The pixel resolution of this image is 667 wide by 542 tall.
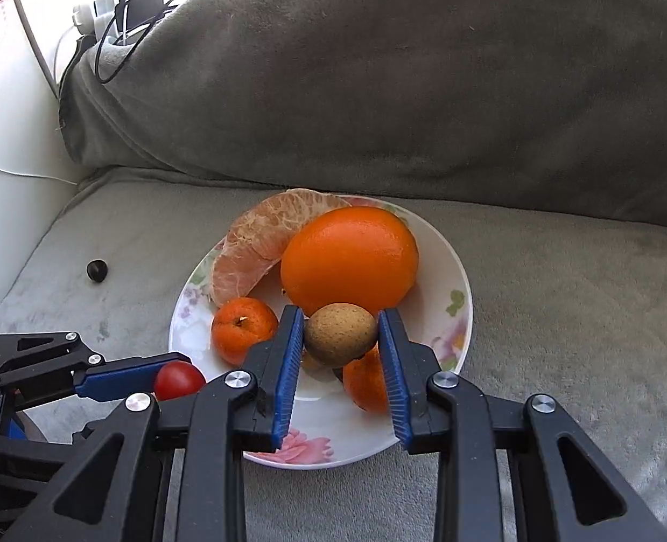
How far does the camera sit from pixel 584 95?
13.7 centimetres

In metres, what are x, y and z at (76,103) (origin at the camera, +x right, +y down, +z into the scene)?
(-0.371, -0.223, 0.320)

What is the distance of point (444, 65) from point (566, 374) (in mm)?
197

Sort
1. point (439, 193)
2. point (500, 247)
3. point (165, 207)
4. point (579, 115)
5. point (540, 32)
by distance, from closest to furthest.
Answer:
point (540, 32) → point (579, 115) → point (500, 247) → point (439, 193) → point (165, 207)

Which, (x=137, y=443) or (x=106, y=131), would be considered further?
(x=106, y=131)

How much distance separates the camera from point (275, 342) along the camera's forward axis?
0.10 meters

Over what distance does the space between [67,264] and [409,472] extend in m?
0.42

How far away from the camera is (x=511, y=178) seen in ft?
0.70

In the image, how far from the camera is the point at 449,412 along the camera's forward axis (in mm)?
74

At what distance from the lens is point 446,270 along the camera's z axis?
0.593 feet

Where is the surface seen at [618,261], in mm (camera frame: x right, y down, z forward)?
(206, 1, 174)

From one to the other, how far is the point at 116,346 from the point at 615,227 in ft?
1.37

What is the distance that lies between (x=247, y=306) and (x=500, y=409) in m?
0.15

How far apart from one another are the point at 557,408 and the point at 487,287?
0.14 metres

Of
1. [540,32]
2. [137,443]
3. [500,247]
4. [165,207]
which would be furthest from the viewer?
[165,207]

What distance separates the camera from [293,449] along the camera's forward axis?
0.461ft

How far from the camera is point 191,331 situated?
196 millimetres

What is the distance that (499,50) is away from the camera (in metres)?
0.14

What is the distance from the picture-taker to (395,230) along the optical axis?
16.4cm

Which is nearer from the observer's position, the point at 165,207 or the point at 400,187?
the point at 400,187

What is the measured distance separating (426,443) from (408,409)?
1.0cm

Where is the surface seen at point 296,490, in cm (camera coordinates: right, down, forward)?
(-2.0, 11.8, 14.8)

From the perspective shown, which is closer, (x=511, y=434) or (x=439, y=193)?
(x=511, y=434)
